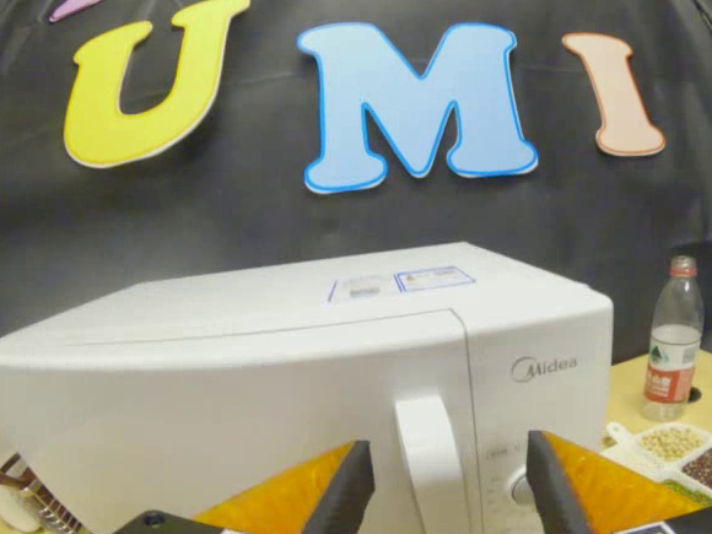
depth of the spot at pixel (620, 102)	55.9 centimeters.
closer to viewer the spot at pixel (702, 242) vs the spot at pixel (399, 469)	The spot at pixel (399, 469).
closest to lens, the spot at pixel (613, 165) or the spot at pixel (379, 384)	The spot at pixel (379, 384).
